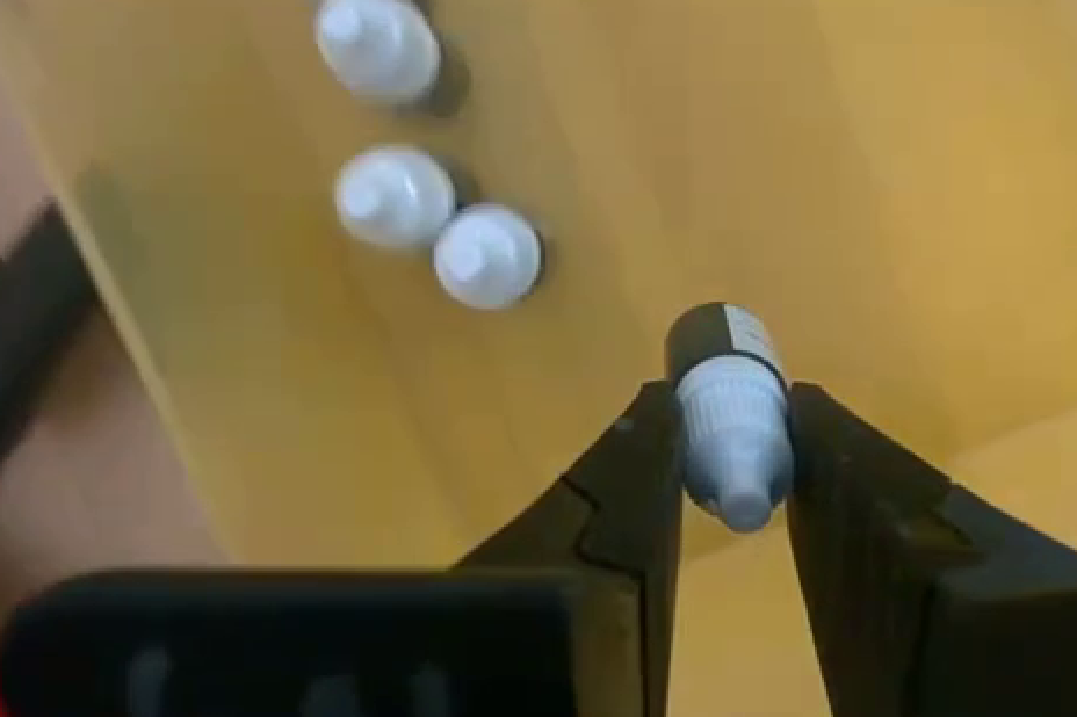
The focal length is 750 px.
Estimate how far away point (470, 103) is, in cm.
16.0
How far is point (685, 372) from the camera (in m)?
0.11
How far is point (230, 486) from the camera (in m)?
0.17
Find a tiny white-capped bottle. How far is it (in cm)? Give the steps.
Position in the image: (377, 38)
Endpoints: (341, 81), (415, 7)
Apparent span = √((415 - 341)² + (81 - 7)²) = 105 px
Physical span ≈ 1.7 cm
Distance from the camera = focal length · physical span / apparent span = 750 · 1.7 / 105 = 12.1 cm
